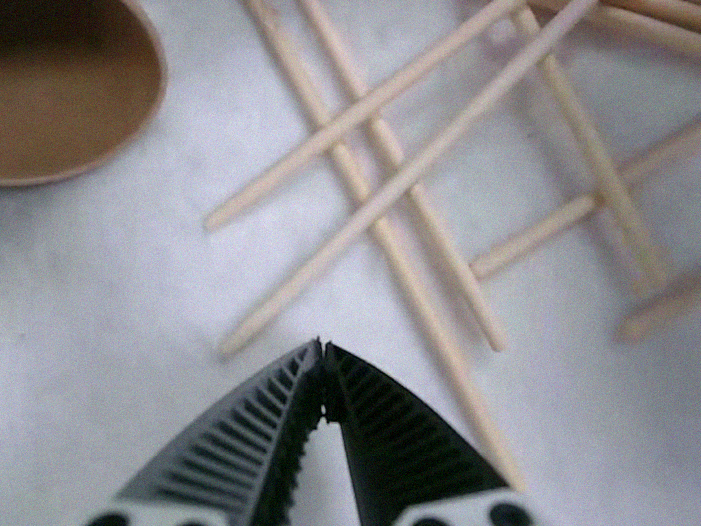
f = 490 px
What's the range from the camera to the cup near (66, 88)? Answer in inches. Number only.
6.3
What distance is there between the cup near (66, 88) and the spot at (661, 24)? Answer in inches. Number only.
7.2
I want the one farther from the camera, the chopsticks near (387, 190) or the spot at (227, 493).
chopsticks near (387, 190)
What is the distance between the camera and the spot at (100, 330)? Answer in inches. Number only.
6.0
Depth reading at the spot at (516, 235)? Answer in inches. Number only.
5.4
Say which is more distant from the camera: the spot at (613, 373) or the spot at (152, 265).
spot at (152, 265)
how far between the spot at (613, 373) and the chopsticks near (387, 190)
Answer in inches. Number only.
3.1
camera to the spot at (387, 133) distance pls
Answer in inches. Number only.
5.8
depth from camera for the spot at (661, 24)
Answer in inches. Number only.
5.6
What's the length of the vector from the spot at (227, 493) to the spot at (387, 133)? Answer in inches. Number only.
4.2
